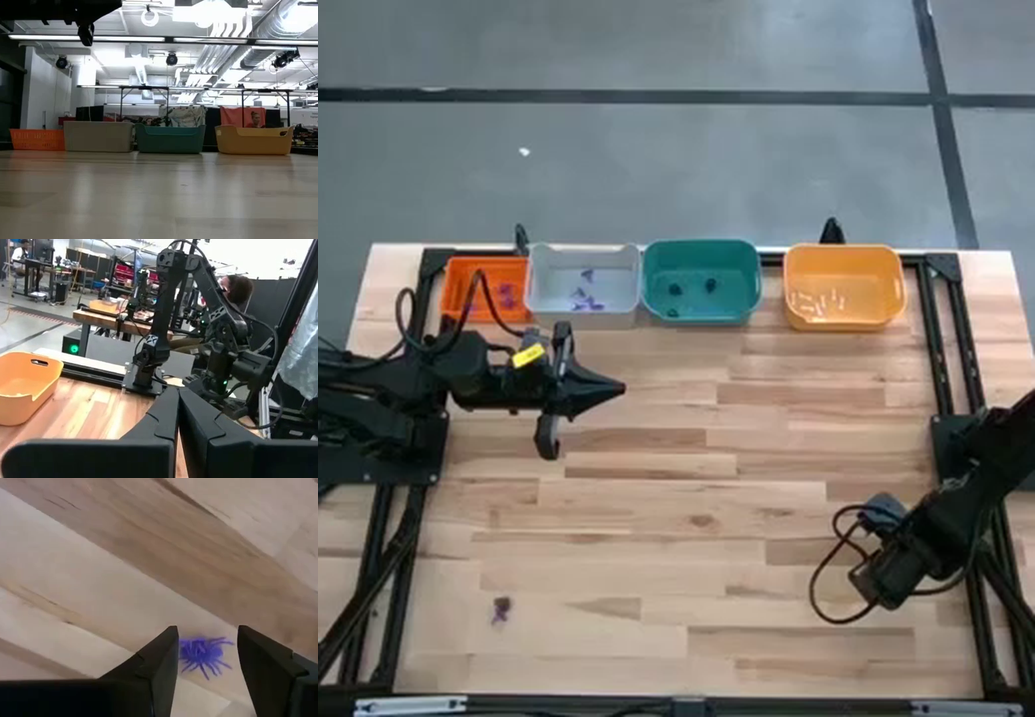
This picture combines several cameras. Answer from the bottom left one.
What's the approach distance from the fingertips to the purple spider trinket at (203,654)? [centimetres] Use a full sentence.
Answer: Only counting the approach direction, the purple spider trinket at (203,654) is forward of the fingertip plane by 1.5 centimetres.
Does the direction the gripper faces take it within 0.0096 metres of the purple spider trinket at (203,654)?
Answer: No.
